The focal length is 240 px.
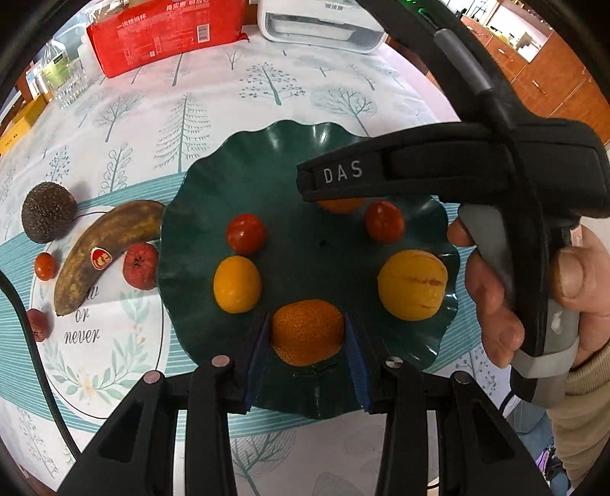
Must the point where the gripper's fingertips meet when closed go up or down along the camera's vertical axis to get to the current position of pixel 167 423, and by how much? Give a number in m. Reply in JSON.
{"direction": "down", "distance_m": 0.020}

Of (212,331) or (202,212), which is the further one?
(202,212)

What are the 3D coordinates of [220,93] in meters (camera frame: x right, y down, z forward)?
(-0.106, -0.209, 0.230)

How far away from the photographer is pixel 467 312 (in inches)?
7.64

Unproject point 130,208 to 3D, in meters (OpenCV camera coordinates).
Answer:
(-0.131, -0.038, 0.139)

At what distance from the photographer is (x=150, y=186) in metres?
0.178

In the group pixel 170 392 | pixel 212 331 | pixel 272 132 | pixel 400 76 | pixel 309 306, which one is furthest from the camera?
pixel 400 76

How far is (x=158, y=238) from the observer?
0.508 ft

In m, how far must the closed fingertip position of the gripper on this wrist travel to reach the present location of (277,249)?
0.062

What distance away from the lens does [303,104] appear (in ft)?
0.794

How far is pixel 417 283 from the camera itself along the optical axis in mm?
134

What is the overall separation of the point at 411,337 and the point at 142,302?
0.210 meters

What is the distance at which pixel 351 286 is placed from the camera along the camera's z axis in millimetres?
173

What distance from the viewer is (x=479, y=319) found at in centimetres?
8.7

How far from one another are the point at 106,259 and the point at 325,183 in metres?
0.173

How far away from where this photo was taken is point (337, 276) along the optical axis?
17.4cm

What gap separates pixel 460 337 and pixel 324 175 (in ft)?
0.680

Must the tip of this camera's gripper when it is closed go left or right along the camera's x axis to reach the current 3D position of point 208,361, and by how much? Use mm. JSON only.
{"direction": "left", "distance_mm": 35}

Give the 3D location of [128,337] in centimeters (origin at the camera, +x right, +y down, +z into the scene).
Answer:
(-13.7, 6.1, 13.8)

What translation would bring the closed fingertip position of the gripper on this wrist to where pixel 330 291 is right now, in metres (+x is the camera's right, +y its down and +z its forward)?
(0.020, -0.011, 0.039)

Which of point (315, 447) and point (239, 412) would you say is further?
point (315, 447)

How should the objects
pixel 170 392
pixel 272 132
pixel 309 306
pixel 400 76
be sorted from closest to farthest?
pixel 170 392 < pixel 309 306 < pixel 272 132 < pixel 400 76

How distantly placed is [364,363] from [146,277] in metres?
0.144

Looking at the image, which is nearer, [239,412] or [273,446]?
[239,412]

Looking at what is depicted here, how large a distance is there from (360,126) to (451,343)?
26.0cm

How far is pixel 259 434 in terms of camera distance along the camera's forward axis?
0.443 ft

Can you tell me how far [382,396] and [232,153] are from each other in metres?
0.192
